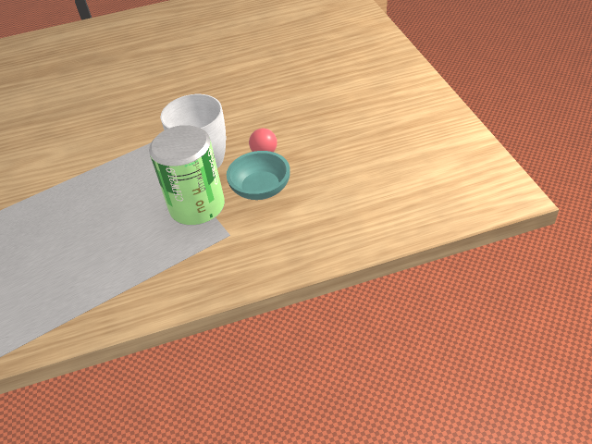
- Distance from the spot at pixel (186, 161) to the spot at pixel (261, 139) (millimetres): 160
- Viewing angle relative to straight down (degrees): 44
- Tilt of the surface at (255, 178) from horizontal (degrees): 1
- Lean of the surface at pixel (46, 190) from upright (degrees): 88
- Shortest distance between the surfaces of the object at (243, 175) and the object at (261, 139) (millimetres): 7
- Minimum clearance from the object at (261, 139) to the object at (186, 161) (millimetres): 76
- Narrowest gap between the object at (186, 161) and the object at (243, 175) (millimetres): 10
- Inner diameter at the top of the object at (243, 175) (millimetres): 75
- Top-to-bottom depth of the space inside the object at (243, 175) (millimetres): 23
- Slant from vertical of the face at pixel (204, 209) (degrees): 0
